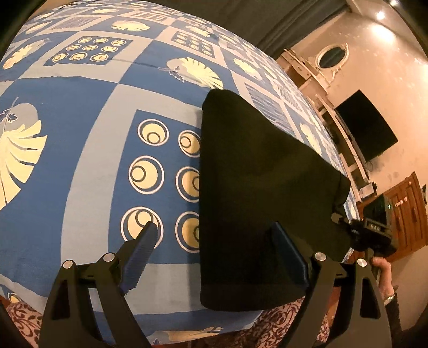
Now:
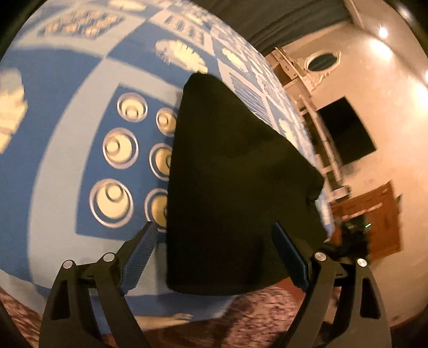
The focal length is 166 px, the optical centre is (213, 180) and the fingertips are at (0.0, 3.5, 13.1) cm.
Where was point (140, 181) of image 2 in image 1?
[168, 205]
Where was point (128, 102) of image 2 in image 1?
[149, 127]
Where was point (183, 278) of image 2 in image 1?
[212, 293]
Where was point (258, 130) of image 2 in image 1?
[279, 141]
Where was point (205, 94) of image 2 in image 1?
[225, 111]
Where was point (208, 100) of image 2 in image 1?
[228, 117]
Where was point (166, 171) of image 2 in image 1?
[194, 193]
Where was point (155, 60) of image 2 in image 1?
[169, 80]
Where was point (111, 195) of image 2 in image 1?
[141, 222]
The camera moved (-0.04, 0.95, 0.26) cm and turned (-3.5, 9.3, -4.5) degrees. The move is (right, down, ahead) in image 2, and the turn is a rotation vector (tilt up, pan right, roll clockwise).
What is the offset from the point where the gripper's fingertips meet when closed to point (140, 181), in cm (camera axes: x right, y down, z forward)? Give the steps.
Match in image 1: (168, 205)
Lens distortion: too large to triangulate
Depth by eye ≈ 13.6 cm
Right of the camera ≈ -6.5 cm
Down from the camera ≈ 0.0 cm
Offset = (right, down, depth) − fingertips = (-6.5, 0.0, 13.6) − (0.0, 3.5, 13.1) = (-6.5, -3.5, 0.5) cm
If I closed now, would that point be between the fingertips? no
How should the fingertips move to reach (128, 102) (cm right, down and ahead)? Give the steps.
Match in image 1: (149, 127)
Lens distortion: too large to triangulate
Depth by eye ≈ 15.0 cm
Right of the camera ≈ -9.4 cm
Down from the camera ≈ -8.6 cm
Offset = (right, down, depth) − fingertips = (-9.4, -8.6, 15.0) − (0.0, 3.5, 13.1) = (-9.4, -12.1, 1.9) cm
If I closed now, would that point be between the fingertips? no
